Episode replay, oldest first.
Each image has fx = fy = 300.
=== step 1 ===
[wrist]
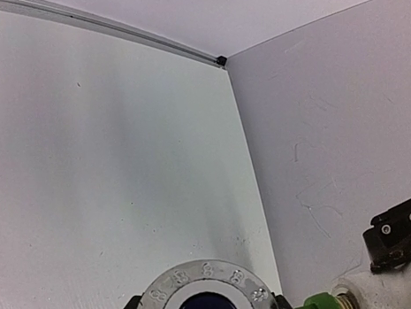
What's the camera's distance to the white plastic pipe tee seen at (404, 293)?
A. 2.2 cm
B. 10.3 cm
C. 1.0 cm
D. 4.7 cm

B

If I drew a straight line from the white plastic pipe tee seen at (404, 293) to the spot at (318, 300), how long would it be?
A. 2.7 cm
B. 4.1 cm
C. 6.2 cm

B

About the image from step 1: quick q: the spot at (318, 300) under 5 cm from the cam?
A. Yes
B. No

B

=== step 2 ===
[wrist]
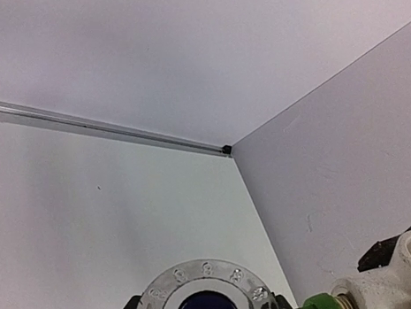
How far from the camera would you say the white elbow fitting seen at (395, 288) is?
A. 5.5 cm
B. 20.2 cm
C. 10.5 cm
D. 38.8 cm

C

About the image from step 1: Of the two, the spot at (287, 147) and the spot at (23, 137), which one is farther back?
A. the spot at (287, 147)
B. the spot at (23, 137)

A

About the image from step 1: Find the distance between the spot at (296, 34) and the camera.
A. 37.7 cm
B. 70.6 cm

B

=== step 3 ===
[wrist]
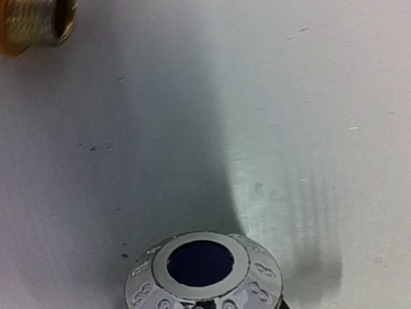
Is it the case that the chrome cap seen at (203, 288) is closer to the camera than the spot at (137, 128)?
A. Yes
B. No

A

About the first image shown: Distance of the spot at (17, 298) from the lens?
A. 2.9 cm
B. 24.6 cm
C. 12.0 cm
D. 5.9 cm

B

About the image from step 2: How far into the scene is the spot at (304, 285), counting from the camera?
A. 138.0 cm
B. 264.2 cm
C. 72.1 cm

C

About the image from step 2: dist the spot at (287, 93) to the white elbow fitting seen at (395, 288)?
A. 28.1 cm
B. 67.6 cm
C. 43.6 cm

B

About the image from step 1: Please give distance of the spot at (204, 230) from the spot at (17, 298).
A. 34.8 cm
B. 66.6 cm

A

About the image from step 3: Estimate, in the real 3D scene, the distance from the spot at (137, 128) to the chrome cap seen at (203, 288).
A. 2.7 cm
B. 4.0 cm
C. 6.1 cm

C

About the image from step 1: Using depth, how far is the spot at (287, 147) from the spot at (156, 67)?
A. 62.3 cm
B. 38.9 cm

B

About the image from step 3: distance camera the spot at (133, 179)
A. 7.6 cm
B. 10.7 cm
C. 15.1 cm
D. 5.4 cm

B

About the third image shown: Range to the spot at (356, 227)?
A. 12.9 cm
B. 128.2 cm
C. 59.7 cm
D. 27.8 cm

A

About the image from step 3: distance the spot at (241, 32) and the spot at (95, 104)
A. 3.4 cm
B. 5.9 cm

B

